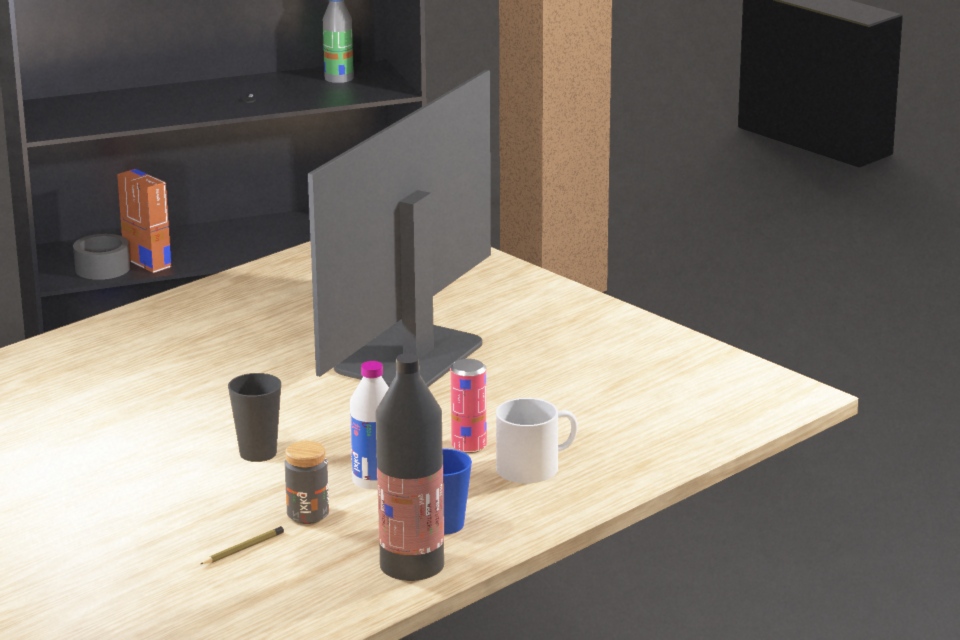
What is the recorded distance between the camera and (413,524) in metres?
3.189

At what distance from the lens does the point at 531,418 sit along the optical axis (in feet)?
11.563

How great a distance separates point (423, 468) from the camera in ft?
10.363

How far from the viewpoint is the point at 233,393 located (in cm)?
349.0

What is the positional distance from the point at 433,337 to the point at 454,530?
0.581m

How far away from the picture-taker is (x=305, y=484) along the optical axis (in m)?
3.335

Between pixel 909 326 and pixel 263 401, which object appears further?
pixel 909 326

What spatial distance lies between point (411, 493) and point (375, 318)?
610 millimetres

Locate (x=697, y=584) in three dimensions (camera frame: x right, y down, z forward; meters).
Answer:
(0.403, 0.490, 4.447)

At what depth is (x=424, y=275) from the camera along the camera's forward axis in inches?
149.03

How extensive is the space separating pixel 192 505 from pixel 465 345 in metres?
0.638

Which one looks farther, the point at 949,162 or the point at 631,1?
the point at 631,1

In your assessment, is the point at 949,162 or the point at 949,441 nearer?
the point at 949,441

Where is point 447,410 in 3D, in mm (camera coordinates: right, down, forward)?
(-50, 139, 3685)

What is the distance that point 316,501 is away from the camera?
335.0 cm

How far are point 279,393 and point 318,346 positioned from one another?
12.2 centimetres

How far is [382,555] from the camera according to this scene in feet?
10.616

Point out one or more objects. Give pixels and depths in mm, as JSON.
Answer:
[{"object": "can", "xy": [468, 405], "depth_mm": 3520}, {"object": "bottle", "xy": [410, 476], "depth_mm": 3159}]
